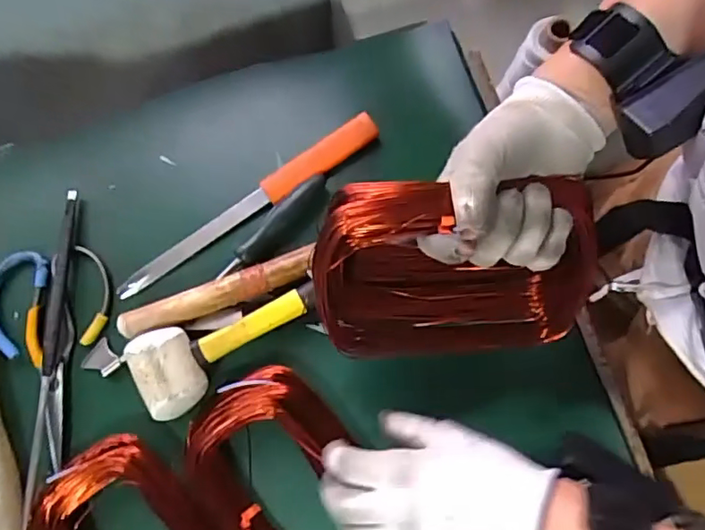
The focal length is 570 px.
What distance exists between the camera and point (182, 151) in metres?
0.54

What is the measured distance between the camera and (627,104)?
30.9 cm

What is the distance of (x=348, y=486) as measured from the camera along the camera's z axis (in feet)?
1.17

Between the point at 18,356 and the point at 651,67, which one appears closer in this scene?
the point at 651,67

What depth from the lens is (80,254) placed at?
0.51 m

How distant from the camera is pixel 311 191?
1.694ft

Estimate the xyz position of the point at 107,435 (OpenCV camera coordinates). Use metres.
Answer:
(-0.205, 0.143, 0.477)

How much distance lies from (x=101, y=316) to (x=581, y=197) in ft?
1.32

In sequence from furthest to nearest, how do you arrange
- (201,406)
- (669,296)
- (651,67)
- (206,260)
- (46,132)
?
(46,132) > (206,260) > (201,406) > (669,296) > (651,67)

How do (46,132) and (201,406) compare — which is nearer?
(201,406)

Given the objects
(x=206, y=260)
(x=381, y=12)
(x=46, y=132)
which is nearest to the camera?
(x=206, y=260)

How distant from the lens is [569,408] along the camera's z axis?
0.48 metres

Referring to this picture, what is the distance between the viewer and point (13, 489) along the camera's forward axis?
451 millimetres

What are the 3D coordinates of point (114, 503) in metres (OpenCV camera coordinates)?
(-0.199, 0.200, 0.477)

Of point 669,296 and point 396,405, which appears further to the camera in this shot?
point 396,405

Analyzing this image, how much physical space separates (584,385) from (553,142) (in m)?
0.23

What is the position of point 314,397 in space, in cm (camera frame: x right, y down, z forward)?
(-3.1, 10.8, 46.1)

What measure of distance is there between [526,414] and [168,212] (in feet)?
1.26

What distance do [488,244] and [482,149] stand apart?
54 millimetres

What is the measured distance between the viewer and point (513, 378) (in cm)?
47.9

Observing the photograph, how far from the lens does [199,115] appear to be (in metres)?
0.52

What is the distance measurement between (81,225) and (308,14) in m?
0.69

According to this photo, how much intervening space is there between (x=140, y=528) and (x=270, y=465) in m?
0.12
